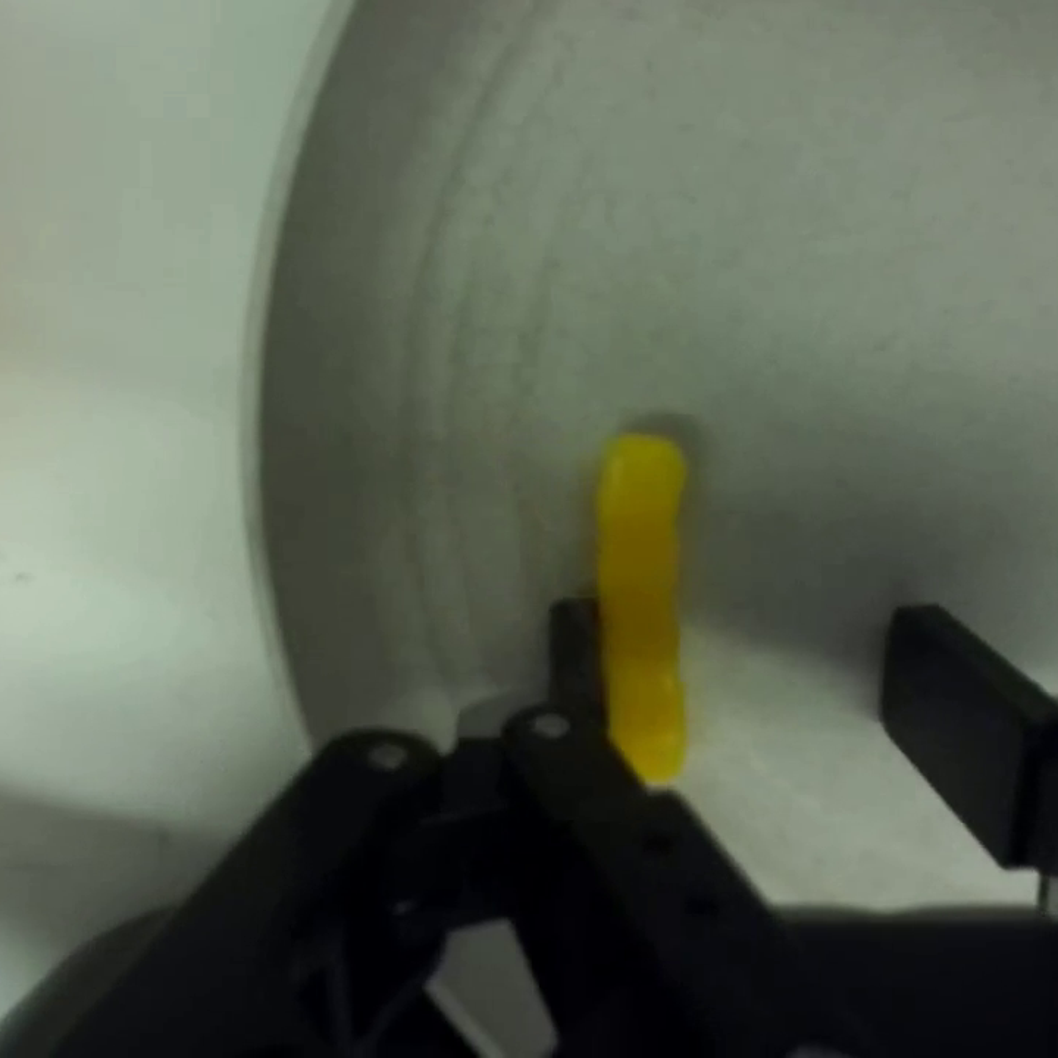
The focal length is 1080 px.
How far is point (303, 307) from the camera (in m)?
0.141
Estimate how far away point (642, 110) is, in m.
0.154
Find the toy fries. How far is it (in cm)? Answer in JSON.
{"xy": [641, 588], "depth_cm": 16.0}
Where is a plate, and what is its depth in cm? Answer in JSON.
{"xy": [997, 293], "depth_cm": 15.9}
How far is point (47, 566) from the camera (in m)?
0.172
